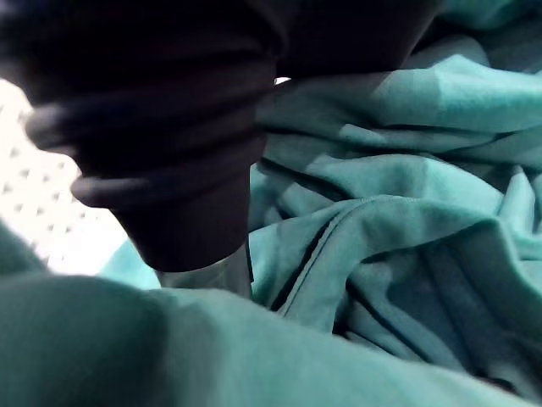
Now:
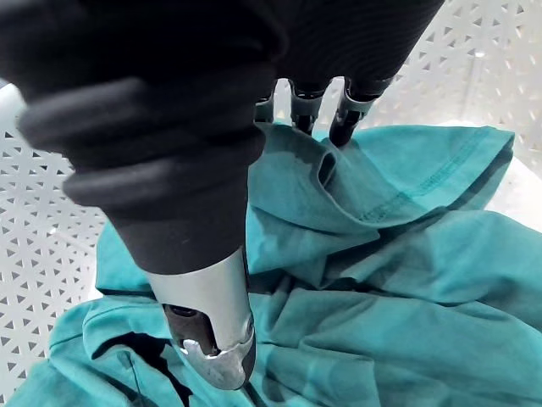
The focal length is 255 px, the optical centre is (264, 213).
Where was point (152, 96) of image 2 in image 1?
on the gripper
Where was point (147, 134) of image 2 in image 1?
on the gripper
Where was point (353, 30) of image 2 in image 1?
on the gripper
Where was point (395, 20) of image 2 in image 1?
on the gripper
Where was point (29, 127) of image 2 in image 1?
on the gripper
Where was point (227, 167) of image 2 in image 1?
on the gripper
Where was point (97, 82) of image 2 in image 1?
on the gripper
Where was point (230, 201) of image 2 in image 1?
on the gripper
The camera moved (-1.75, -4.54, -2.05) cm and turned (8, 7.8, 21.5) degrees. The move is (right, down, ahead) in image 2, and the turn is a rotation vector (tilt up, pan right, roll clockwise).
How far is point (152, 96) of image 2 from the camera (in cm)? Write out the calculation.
Match in image 1: it moves with the camera, so can't triangulate
Depth by eye ~ 4.2 cm
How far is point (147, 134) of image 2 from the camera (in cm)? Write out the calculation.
Match in image 1: it moves with the camera, so can't triangulate
Depth by eye ~ 4.6 cm
